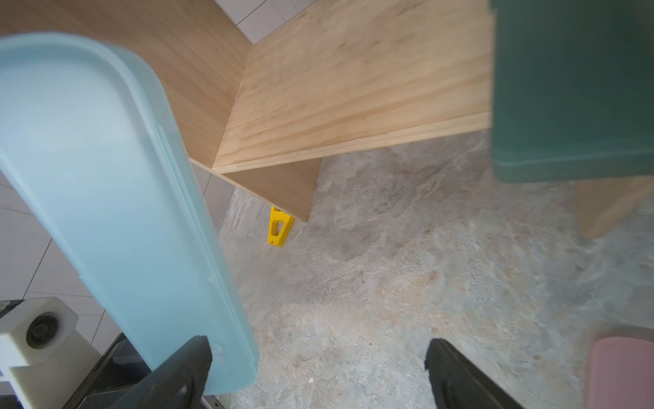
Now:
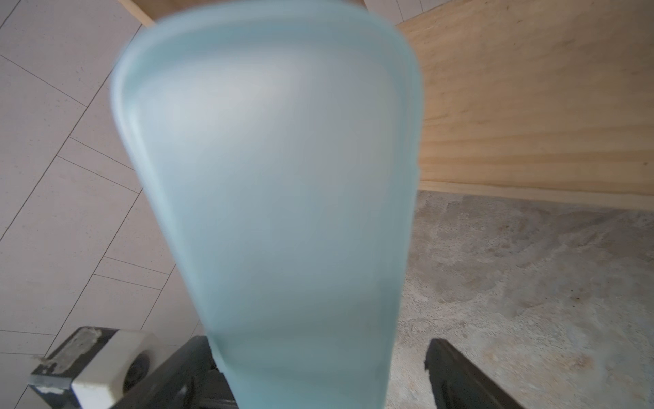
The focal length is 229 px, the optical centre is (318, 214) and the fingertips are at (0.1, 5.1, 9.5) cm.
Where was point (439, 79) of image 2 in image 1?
[284, 79]
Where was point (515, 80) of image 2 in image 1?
[319, 74]
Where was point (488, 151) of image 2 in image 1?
[304, 126]
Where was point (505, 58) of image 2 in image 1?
[316, 59]
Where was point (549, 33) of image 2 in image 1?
[336, 39]
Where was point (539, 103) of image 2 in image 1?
[329, 88]
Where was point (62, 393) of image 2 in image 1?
out of view
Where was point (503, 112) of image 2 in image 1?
[313, 97]
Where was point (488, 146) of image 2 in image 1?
[304, 122]
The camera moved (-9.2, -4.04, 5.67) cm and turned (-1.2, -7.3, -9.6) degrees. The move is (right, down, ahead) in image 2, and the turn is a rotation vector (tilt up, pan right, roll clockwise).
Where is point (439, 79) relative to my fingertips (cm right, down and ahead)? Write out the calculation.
In image 1: (284, 79)
Lens distortion: small
Without the rotation = (284, 79) rotated by (1.2, 7.3, 9.6) degrees = (337, 72)
Disparity in x = 337 - 439 = -102 px
Pixels from centre = 337 - 318 = 19 px
Depth = (focal length · move right - pixels from centre · move ahead) / disparity = (229 · (-9.2) - 19 · 5.67) / (-102) = (-2106.8 - 107.73) / (-102) = -2214.53 / (-102) = 21.7 cm
Right of the camera ≈ 11.5 cm
Down from the camera ≈ -11.8 cm
From the fingertips = (right, down, depth) - fingertips = (11.5, -11.8, 21.7) - (0.1, 5.1, 9.5) = (11.4, -16.9, 12.2) cm
Between the fingers? no
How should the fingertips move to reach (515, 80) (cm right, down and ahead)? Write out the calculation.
In image 1: (319, 74)
Lens distortion: small
Without the rotation = (319, 74) rotated by (1.2, 7.3, 9.6) degrees = (373, 70)
Disparity in x = 373 - 515 = -142 px
Pixels from centre = 373 - 318 = 55 px
Depth = (focal length · move right - pixels from centre · move ahead) / disparity = (229 · (-9.2) - 55 · 5.67) / (-142) = (-2106.8 - 311.85) / (-142) = -2418.65 / (-142) = 17.0 cm
Right of the camera ≈ 14.7 cm
Down from the camera ≈ -9.2 cm
From the fingertips = (right, down, depth) - fingertips = (14.7, -9.2, 17.0) - (0.1, 5.1, 9.5) = (14.6, -14.3, 7.5) cm
Between the fingers? no
